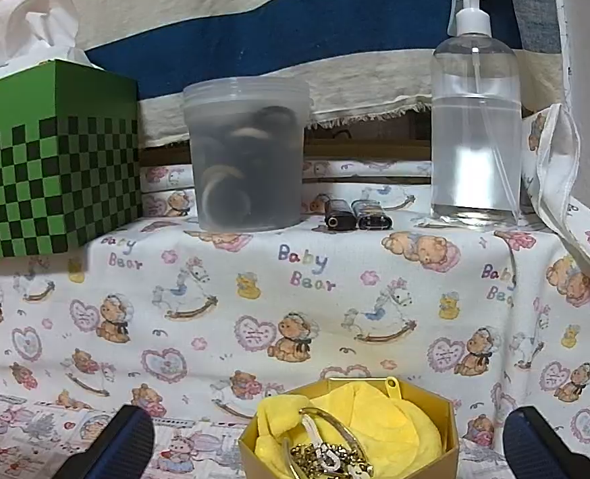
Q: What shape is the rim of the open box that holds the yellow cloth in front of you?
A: Hexagonal
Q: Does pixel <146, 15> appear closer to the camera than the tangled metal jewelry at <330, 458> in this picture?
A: no
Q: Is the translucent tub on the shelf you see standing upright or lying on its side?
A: Standing upright
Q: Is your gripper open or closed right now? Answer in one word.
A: Open
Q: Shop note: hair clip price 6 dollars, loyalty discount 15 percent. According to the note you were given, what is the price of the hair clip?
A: 6 dollars
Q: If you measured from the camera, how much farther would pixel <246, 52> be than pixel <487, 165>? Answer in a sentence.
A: Along the optical axis, pixel <246, 52> is offset behind pixel <487, 165> by 2.5in.
